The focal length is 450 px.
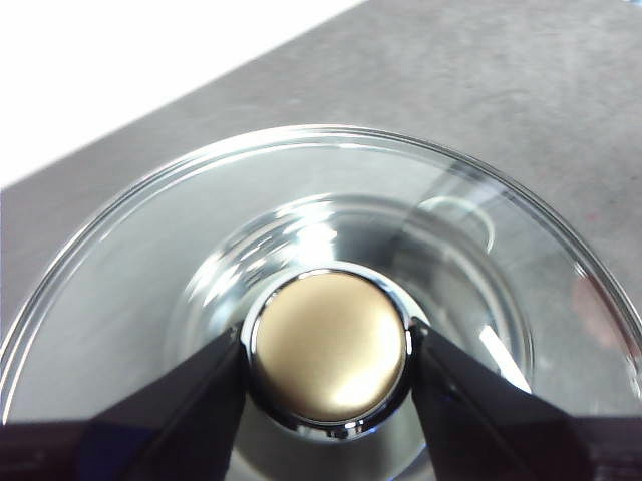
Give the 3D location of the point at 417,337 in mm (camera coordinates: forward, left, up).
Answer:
(116, -23, -25)

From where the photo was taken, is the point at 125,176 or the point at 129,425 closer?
the point at 129,425

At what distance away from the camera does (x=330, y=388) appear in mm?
102

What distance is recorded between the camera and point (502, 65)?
69.7 centimetres

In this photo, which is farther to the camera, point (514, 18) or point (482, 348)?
point (514, 18)

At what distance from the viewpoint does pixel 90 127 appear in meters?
0.638

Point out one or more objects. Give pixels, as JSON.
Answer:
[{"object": "glass dome", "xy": [151, 261]}]

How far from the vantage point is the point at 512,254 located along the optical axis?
0.187 m

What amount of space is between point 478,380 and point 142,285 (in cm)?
14.1

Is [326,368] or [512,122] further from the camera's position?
[512,122]

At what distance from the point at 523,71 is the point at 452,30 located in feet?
0.495

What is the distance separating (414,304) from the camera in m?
0.126

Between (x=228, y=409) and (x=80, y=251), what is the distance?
0.331ft

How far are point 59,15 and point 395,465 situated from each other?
0.604 meters

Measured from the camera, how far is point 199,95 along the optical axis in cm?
71.2

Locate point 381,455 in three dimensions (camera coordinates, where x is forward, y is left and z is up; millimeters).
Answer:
(127, -15, -60)

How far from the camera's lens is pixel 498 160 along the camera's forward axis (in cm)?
58.3

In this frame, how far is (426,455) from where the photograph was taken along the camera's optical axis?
13.0 cm
